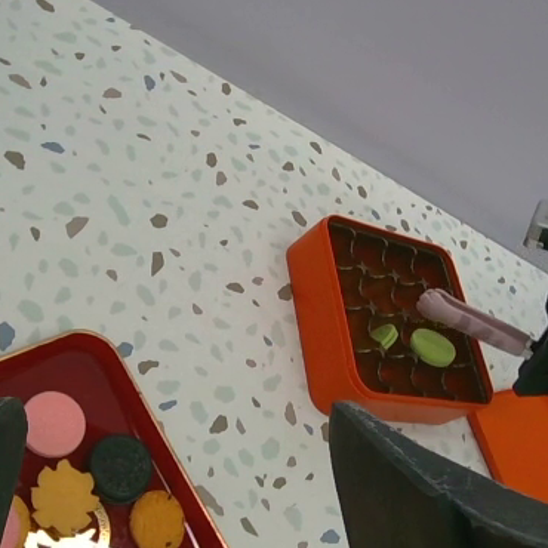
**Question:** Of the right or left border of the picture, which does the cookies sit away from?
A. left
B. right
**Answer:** B. right

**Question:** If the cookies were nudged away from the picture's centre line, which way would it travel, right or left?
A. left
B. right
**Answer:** A. left

